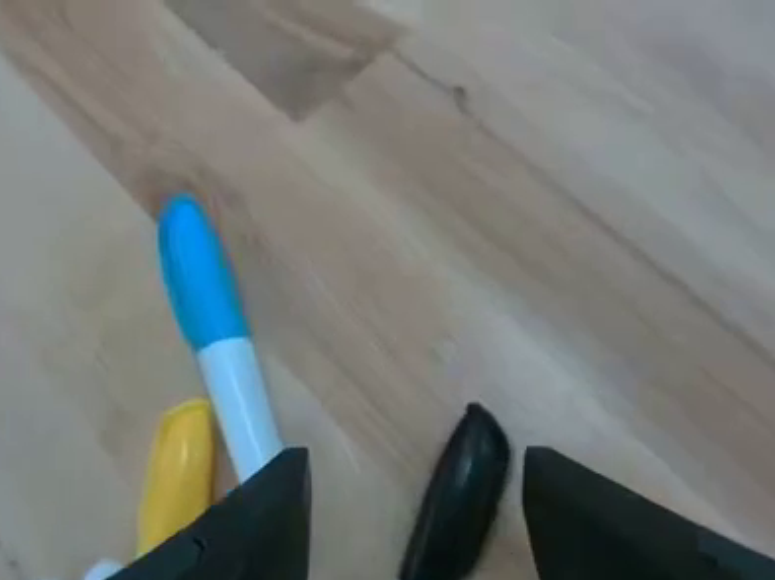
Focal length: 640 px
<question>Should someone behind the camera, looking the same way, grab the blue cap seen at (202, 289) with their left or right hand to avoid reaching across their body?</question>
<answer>left</answer>
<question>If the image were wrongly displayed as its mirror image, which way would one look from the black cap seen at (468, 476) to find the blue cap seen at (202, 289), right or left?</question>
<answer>right</answer>
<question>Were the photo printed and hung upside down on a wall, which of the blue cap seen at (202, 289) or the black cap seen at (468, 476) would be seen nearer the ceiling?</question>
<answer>the black cap</answer>
